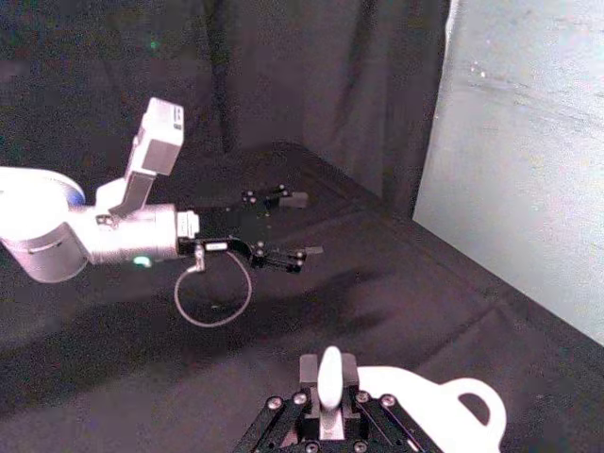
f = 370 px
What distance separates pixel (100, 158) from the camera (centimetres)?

72.3 centimetres.

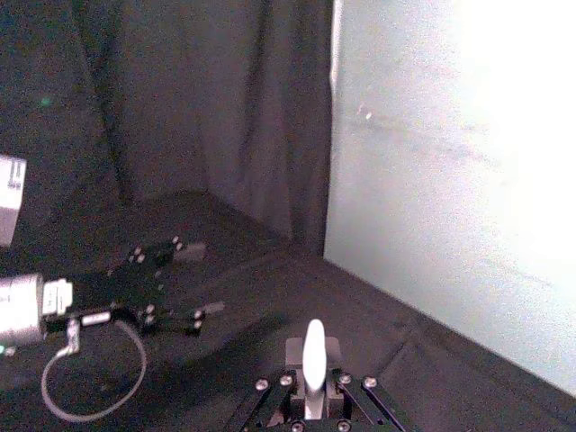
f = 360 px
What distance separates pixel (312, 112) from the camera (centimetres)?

82.5 centimetres.

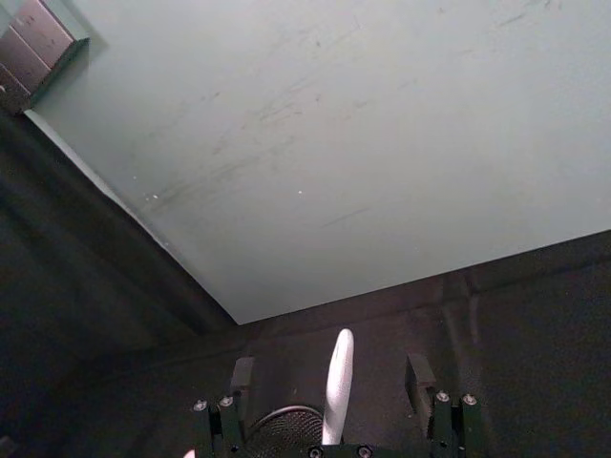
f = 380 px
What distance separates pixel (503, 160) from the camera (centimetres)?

61.9 centimetres.

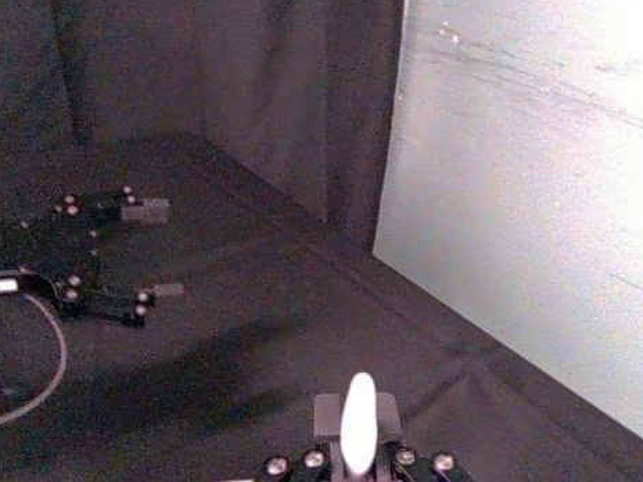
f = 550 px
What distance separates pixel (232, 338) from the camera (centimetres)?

47.3 centimetres.

